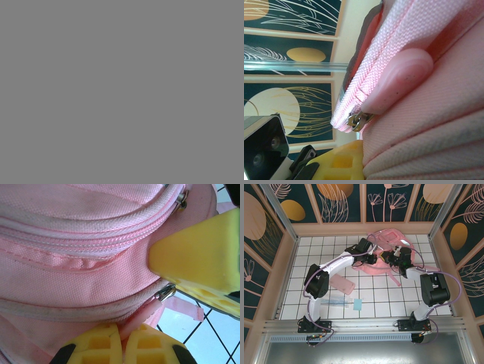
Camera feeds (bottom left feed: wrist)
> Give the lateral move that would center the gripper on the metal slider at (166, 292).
2.5 centimeters right
